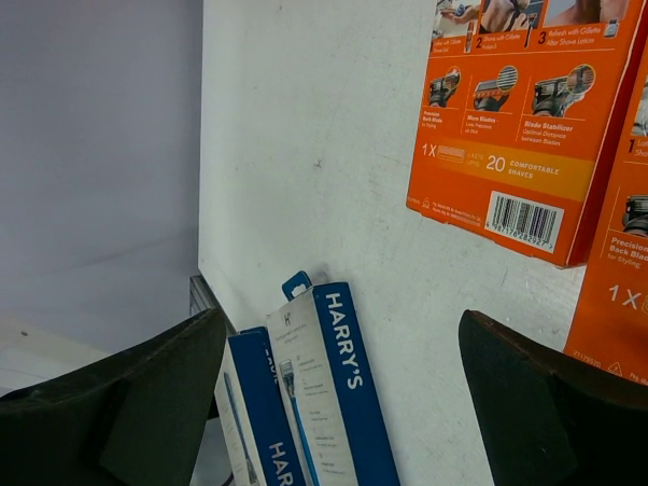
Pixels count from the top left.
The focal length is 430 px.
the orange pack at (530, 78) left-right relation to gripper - Right
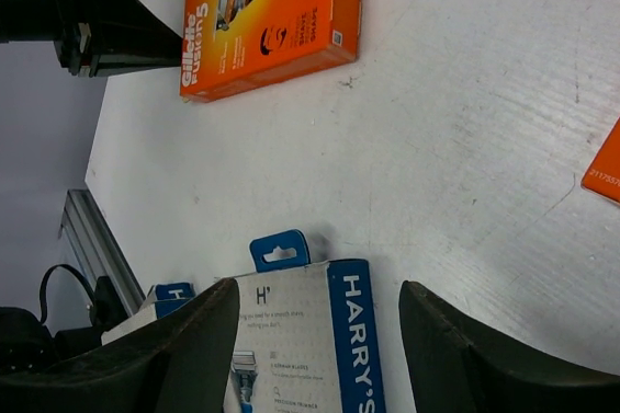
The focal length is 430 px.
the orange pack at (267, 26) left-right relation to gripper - Left
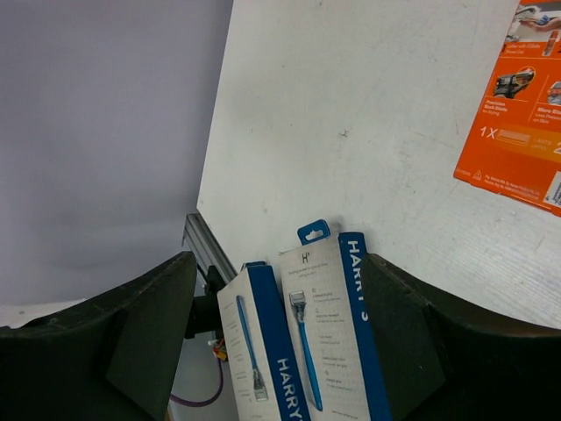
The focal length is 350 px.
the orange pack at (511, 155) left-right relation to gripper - Right
